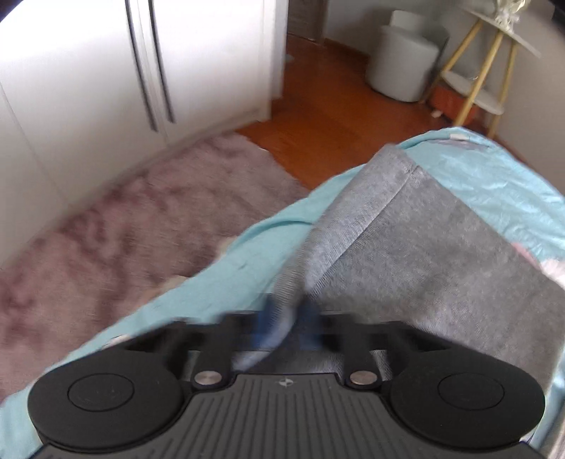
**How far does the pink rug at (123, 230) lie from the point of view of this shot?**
Approx. 72.3 centimetres.

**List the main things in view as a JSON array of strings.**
["grey cloth", "light blue bedsheet", "pinkish-brown rug", "white cabinet", "wooden floor", "grey bin", "small table with wooden legs", "black gripper"]

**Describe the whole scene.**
A grey cloth lies on a bed with a light blue sheet, seen from above a black gripper. Beside the bed are a fuzzy pinkish-brown rug and white cabinet doors. A grey bin and a small table with wooden legs stand in the background.

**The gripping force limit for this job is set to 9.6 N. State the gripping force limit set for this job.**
The gripping force limit is 9.6 N.

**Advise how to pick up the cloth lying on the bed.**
Pinch a loose edge and lift gently.

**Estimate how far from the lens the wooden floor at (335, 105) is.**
Approx. 120.3 centimetres.

